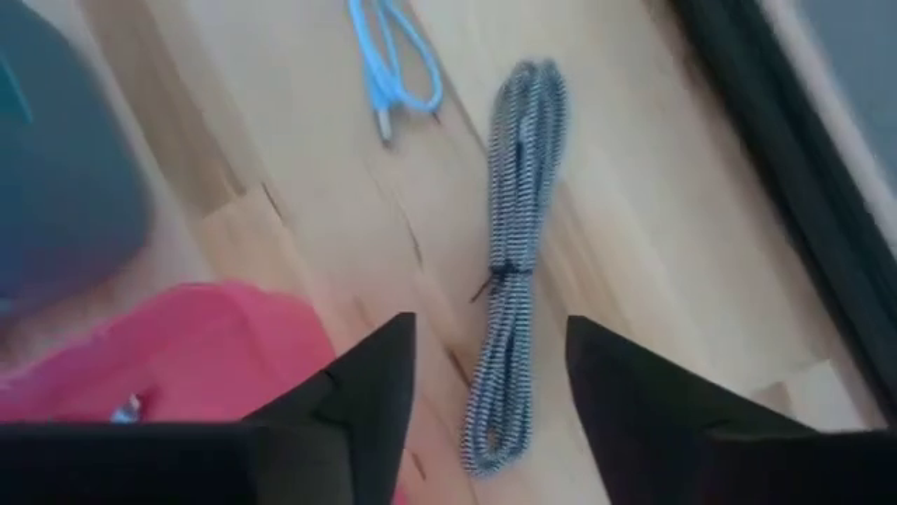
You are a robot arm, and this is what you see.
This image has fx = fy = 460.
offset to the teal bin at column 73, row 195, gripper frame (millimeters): 137 left; 20 up; 54 forward
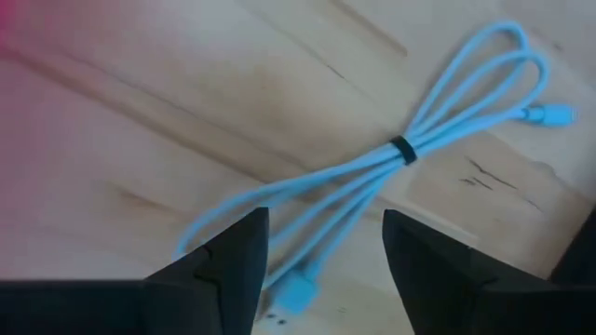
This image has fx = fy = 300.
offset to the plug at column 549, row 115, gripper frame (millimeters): 96 right; 32 up; 32 forward
